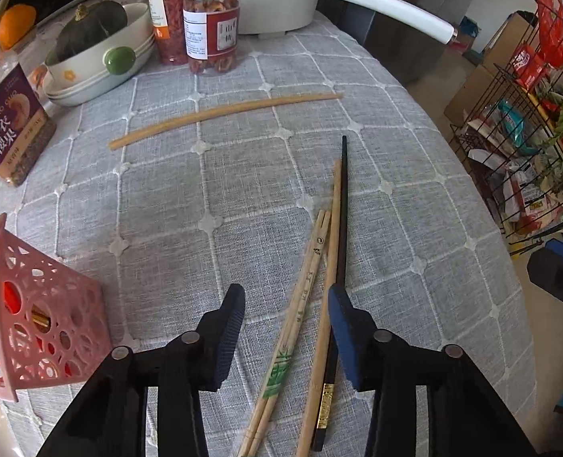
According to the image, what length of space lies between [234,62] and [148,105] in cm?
10.9

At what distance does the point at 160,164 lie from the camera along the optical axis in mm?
181

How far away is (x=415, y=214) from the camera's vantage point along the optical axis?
187 mm

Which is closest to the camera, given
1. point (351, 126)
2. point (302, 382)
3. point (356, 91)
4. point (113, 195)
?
point (302, 382)

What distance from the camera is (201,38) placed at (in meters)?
0.182

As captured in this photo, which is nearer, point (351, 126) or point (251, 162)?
point (251, 162)

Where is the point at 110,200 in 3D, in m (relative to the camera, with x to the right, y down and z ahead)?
(-0.139, -0.022, 0.164)

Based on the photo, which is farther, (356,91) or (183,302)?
(356,91)

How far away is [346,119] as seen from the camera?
8.72 inches

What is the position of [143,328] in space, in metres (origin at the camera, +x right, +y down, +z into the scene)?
(-0.091, 0.066, 0.134)

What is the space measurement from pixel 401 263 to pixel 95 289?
22.4 cm

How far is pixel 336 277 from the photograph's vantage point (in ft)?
0.515

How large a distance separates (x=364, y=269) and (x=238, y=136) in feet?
0.486

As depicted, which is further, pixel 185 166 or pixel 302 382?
pixel 185 166

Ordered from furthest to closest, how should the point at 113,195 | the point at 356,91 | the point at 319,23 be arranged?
the point at 319,23 > the point at 356,91 > the point at 113,195

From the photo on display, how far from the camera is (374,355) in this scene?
0.209 feet

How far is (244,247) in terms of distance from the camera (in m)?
0.164

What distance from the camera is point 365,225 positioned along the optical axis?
179mm

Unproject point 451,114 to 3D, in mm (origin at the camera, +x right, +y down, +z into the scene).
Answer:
(697, -473, 752)

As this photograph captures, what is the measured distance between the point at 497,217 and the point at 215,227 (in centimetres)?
47.7

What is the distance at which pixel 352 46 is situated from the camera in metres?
0.289

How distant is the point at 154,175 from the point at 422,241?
22.4 centimetres
